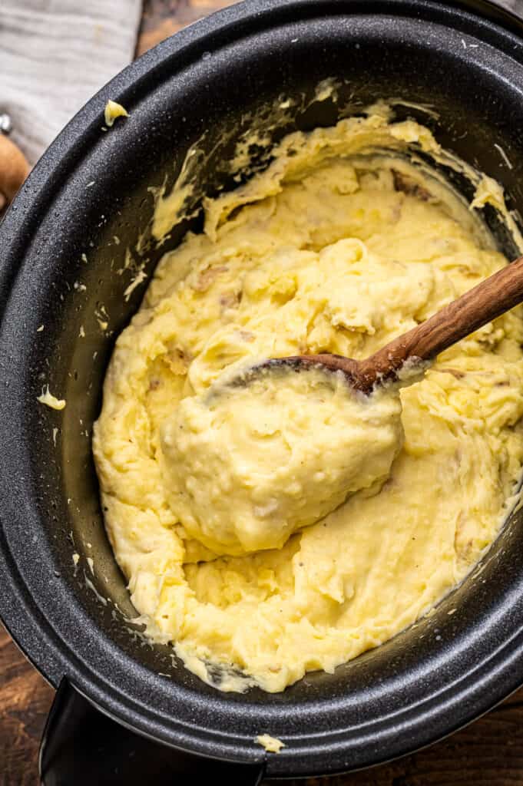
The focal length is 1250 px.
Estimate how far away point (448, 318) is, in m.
0.485
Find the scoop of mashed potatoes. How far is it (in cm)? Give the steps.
Location: (273, 454)
Endpoints: (167, 490), (398, 412)
Size in pixels = sqrt((398 - 167)**2 + (490 - 412)**2) = 244 px
Real size ~ 10.0 cm
Distance = focal length * real size / size in pixels = 1250 * 10.0 / 244 = 51.2 cm
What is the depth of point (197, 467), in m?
0.517
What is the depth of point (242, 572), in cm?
53.8
